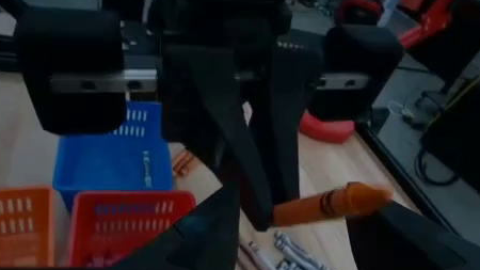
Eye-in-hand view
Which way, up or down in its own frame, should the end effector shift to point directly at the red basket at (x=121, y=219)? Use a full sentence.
In the gripper's own frame, pointing straight at the red basket at (x=121, y=219) requires the gripper to move down.
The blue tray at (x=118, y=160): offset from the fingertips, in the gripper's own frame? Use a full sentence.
Using the gripper's own axes, the move from the fingertips to the blue tray at (x=118, y=160) is 193 mm left, 128 mm down and 305 mm forward.
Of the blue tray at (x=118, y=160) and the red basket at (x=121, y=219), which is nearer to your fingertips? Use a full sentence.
Among the blue tray and the red basket at (x=121, y=219), the end effector's fingertips are closer to the red basket.
